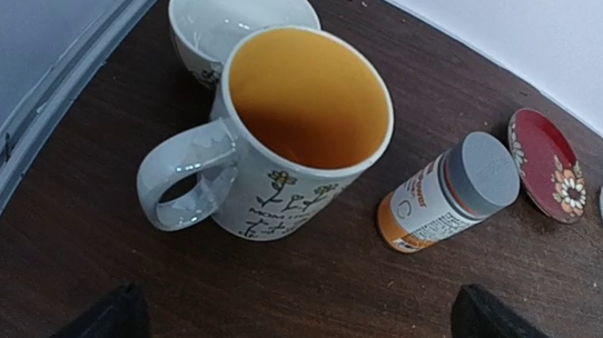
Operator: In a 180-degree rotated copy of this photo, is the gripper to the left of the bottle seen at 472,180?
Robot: No
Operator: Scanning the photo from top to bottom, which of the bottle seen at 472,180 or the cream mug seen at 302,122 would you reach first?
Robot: The cream mug
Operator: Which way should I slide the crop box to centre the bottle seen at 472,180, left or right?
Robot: Right
